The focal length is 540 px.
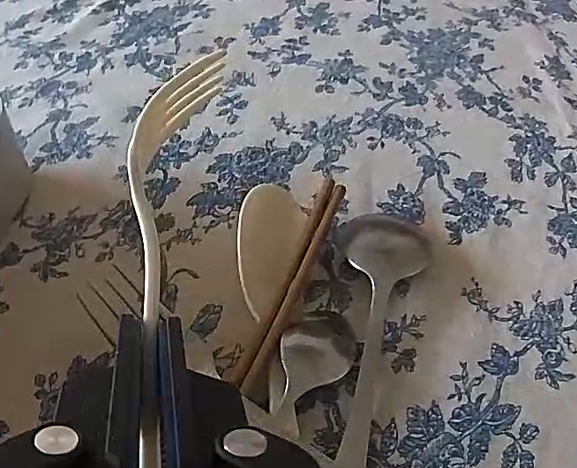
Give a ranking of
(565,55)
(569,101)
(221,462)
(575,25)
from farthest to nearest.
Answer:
(575,25)
(565,55)
(569,101)
(221,462)

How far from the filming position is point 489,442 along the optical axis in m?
0.19

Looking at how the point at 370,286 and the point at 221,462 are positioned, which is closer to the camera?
the point at 221,462

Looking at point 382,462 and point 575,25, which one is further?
point 575,25

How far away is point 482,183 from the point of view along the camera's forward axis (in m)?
0.28

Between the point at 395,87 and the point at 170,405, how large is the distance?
293 mm

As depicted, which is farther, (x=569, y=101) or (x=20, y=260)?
(x=569, y=101)

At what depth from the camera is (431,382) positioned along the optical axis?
205 mm

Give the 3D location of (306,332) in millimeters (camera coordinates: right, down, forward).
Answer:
(8, 38, 212)

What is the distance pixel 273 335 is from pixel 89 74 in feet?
0.84

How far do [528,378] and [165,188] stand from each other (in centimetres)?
19.9

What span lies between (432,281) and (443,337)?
0.095 feet

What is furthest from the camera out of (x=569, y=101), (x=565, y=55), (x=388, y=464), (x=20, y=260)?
(x=565, y=55)

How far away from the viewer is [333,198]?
247mm

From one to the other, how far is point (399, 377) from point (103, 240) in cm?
15.1

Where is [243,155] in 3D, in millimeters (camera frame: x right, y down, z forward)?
(-24, -43, 295)

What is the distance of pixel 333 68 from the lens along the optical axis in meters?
0.35

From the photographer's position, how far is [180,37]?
0.39 m

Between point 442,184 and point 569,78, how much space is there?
0.18 m

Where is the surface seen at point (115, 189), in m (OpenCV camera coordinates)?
(-0.091, -0.024, 0.276)

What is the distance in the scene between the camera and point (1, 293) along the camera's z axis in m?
0.23

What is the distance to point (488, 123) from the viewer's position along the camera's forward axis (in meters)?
0.32

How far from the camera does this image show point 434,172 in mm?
288
